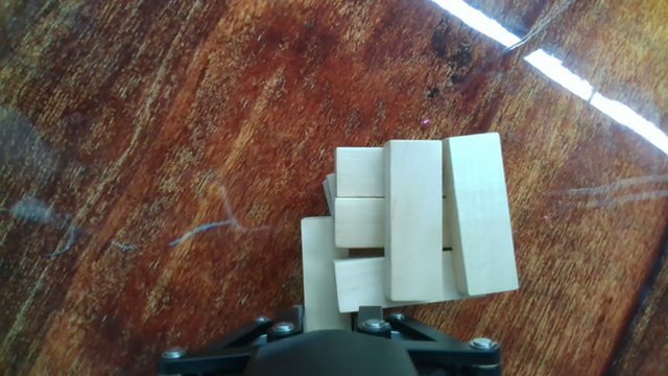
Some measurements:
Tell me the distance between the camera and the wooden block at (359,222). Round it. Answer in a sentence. The camera is separated from the wooden block at (359,222) by 23 cm.
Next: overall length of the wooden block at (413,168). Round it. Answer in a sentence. Physically, the wooden block at (413,168) is about 7 cm in length.
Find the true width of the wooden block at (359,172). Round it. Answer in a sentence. To fit around the wooden block at (359,172), the fingers should spread 2 cm.
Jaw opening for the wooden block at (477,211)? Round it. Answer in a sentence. To fit around the wooden block at (477,211), the fingers should spread 3 cm.
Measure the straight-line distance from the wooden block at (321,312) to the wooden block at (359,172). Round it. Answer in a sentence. The vector from the wooden block at (321,312) to the wooden block at (359,172) has a length of 8 cm.
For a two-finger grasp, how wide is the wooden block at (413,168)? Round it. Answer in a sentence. Width-wise, the wooden block at (413,168) comes in at 3 cm.
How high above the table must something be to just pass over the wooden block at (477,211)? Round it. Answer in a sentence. Measured up from the table, the highest point of the wooden block at (477,211) is at 10 cm.
